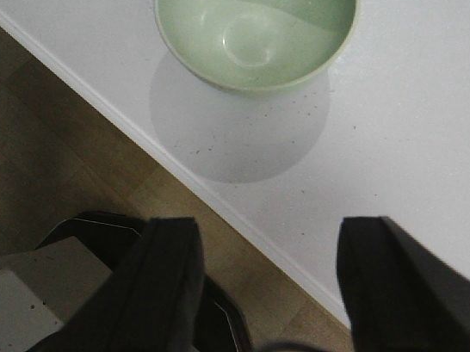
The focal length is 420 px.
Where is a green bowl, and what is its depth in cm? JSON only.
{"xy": [256, 12], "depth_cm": 33.3}
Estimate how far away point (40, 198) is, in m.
1.179
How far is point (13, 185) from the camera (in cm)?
119.0
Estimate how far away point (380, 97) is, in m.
0.326
